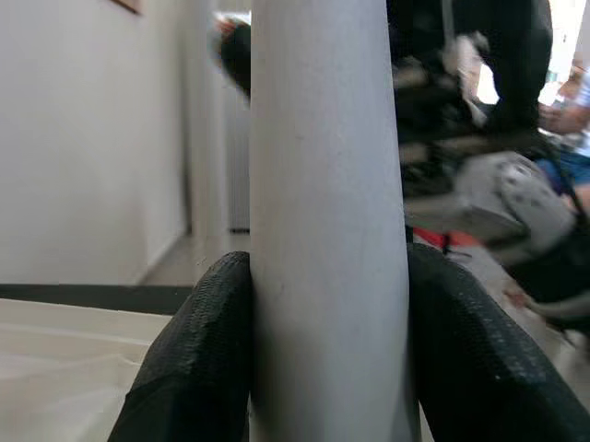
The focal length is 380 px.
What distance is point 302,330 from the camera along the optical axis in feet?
0.237

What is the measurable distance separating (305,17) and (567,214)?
248 mm

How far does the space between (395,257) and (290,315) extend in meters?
0.024

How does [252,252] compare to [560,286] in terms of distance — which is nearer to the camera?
[252,252]

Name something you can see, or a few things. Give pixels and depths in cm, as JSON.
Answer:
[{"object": "tube", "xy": [328, 229], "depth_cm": 7.4}]

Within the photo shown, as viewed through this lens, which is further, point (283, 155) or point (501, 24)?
point (501, 24)

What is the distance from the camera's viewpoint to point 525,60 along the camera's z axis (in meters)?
0.119

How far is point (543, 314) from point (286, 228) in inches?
11.78

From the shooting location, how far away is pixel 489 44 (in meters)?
0.123

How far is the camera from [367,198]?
0.076 m

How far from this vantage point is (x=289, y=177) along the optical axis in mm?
77

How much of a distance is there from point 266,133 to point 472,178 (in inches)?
7.66

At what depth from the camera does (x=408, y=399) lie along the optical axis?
0.072 m

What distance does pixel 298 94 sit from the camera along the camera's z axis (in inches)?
3.11

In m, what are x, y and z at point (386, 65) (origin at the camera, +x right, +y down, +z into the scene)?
(0.020, -0.035, 0.086)

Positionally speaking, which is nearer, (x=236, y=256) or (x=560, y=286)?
(x=236, y=256)

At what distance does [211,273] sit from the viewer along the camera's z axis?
0.268 feet

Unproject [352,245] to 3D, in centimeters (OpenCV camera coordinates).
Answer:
(1.1, 0.5, 7.4)
